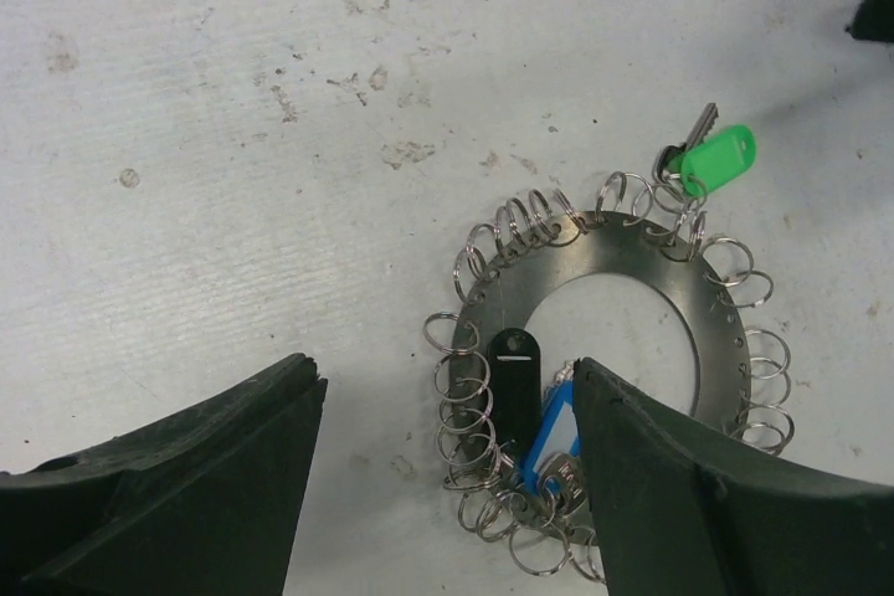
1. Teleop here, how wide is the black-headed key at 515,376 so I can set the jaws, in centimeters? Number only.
1.9
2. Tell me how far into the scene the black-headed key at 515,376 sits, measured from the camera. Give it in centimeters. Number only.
21.3
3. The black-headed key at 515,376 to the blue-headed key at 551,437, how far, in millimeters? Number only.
28
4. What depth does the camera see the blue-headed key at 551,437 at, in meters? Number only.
0.214
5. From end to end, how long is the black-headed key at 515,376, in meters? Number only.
0.050
